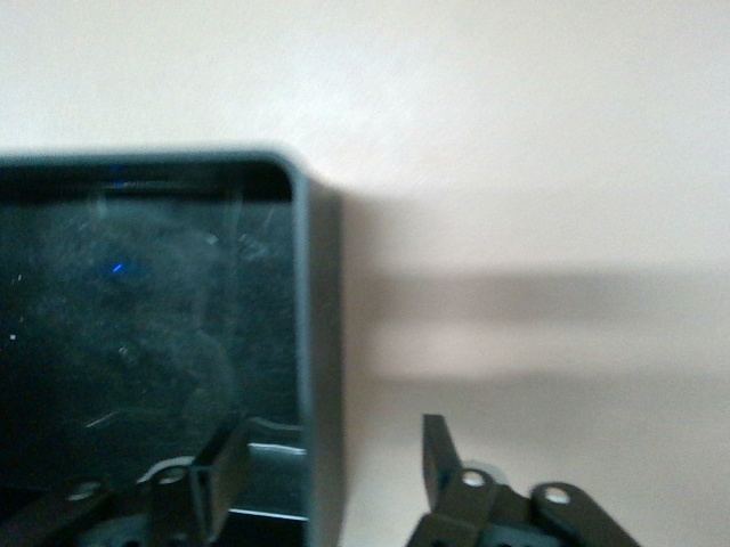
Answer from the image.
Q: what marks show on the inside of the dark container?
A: Faint scratches and scuffs
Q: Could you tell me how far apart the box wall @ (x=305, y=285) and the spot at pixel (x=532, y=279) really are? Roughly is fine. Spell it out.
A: thirteen centimetres
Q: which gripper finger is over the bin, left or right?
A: The left finger is over the bin.
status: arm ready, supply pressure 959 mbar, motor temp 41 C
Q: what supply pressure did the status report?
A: The supply pressure is 959 mbar.
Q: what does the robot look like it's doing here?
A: It seems to be lining up its open gripper to grab the side of a black bin.
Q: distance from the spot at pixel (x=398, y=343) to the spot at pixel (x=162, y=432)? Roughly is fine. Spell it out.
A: seventeen centimetres
